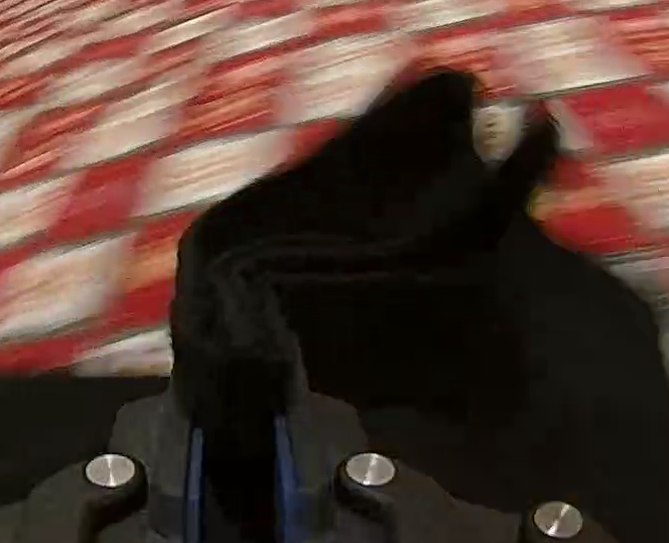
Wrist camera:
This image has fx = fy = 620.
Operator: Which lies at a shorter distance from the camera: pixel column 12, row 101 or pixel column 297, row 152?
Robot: pixel column 297, row 152
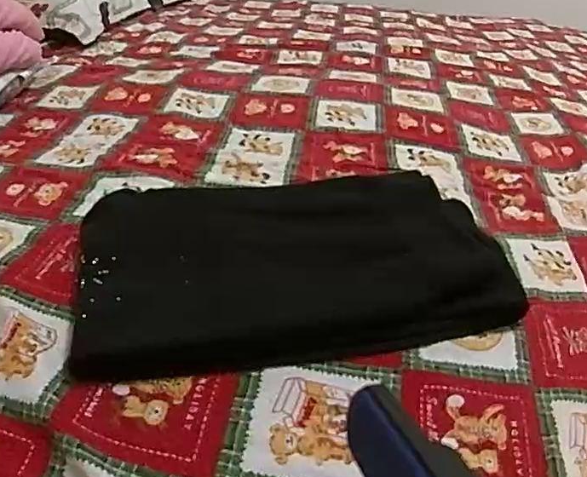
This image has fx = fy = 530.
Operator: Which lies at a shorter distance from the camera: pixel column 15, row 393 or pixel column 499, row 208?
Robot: pixel column 15, row 393
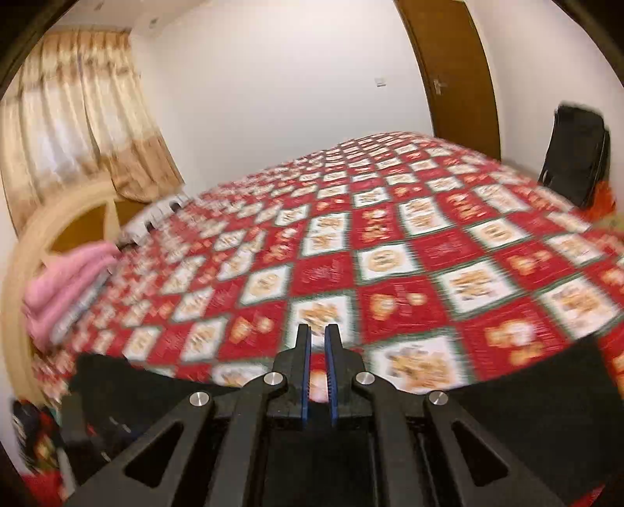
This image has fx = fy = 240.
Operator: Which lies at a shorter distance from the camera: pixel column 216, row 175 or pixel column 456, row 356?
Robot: pixel column 456, row 356
